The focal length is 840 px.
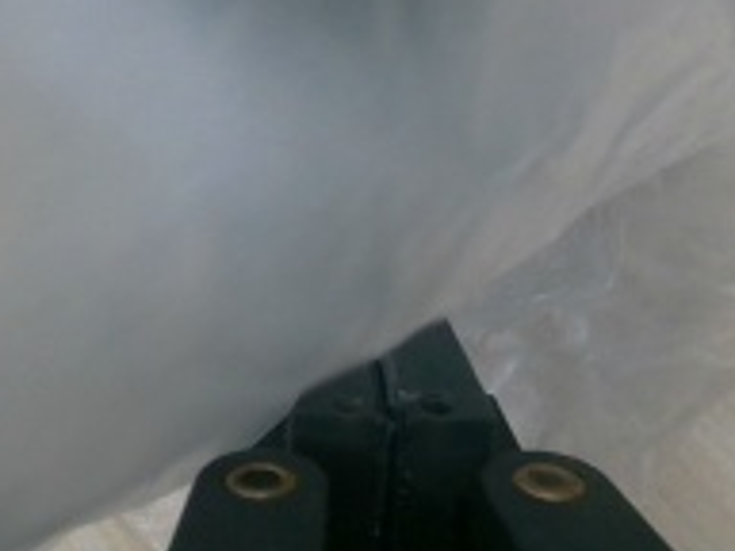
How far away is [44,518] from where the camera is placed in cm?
15.0

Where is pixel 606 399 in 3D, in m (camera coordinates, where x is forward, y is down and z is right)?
(0.141, 0.021, 0.039)

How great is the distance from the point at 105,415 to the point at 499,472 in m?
0.093

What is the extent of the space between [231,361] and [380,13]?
0.070m

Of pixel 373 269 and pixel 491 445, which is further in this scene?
pixel 373 269

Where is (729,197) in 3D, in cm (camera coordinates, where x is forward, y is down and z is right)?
(14.7, -1.3, 6.0)

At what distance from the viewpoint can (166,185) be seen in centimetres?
14.5

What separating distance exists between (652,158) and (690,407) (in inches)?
1.73

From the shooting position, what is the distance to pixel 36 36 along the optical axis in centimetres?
14.8

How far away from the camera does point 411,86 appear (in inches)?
6.04

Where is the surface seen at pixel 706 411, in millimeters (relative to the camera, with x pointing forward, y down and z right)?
(148, 23, 57)

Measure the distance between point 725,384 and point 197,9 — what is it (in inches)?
4.49

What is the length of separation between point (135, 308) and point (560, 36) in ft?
0.300

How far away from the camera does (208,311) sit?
145mm

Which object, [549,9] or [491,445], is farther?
[549,9]

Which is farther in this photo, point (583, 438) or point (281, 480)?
point (583, 438)

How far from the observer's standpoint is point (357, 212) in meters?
0.148

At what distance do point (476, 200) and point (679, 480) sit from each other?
5.9cm

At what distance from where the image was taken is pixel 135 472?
148 millimetres

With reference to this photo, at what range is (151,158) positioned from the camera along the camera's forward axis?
146mm

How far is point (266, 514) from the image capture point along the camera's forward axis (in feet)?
0.220
